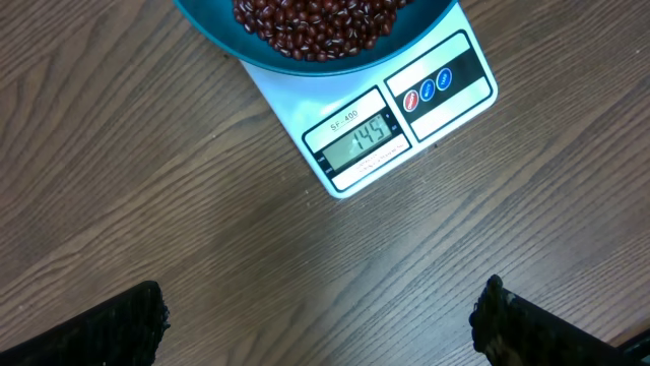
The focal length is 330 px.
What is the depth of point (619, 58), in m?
0.263
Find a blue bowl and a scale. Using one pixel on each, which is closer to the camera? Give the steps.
Blue bowl: at (201, 14), depth: about 17.3 cm
Scale: at (364, 117), depth: about 24.8 cm
Depths: 17.3 < 24.8
Closer: blue bowl
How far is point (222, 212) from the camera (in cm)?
28.0
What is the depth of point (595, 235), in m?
0.288
